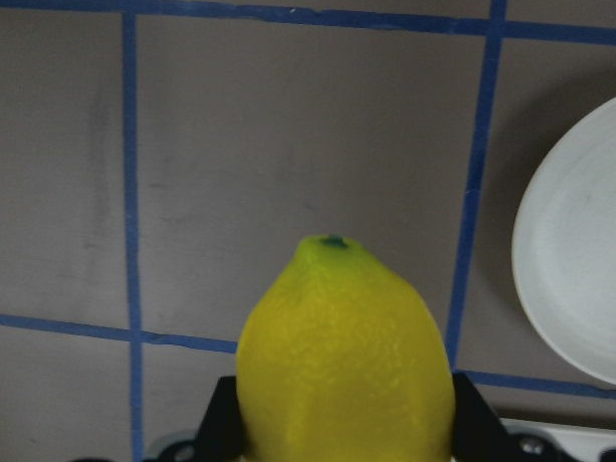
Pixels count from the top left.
The vector from the surface at column 112, row 64 to the surface at column 434, row 314 has a length of 28.4 centimetres.
Looking at the surface at column 57, row 114 and the surface at column 90, row 392, the one further back is the surface at column 90, row 392.
The camera sees the surface at column 434, row 314 at a depth of 33.5 centimetres.
The camera depth at the surface at column 112, row 64 is 31.7 centimetres.
The surface at column 251, row 64 appears at a camera distance of 30.8 centimetres.
The surface at column 235, row 87 sits 31.2 centimetres from the camera.
The image puts the surface at column 9, row 252 at a depth of 35.9 centimetres.
Between the surface at column 57, row 114 and the surface at column 90, row 392, the distance is 22.0 centimetres.
